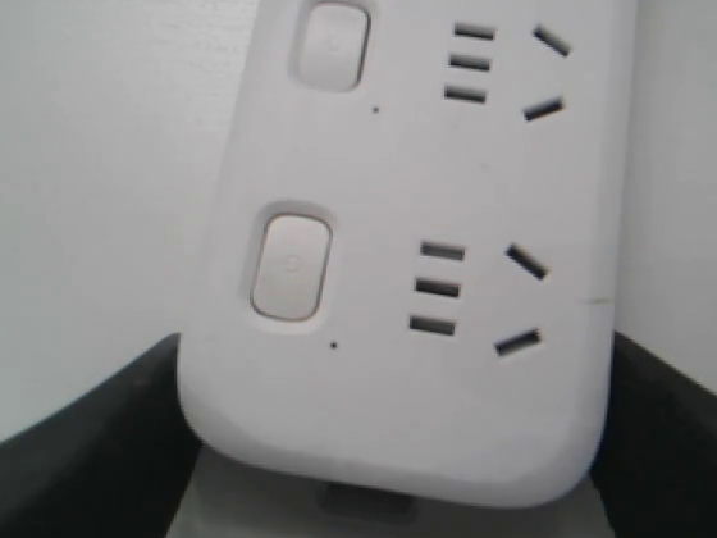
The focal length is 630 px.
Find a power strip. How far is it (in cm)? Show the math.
Location: (398, 328)
Endpoints: (215, 206), (616, 236)
Size in the image = sqrt((616 - 215)^2 + (236 - 206)^2) = 402 px
Real size: about 6.5 cm
Depth = focal length * real size / size in the image = 630 * 6.5 / 402 = 10.2 cm
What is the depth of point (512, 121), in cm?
10.5
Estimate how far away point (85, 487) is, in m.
0.08
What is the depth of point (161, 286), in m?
0.13
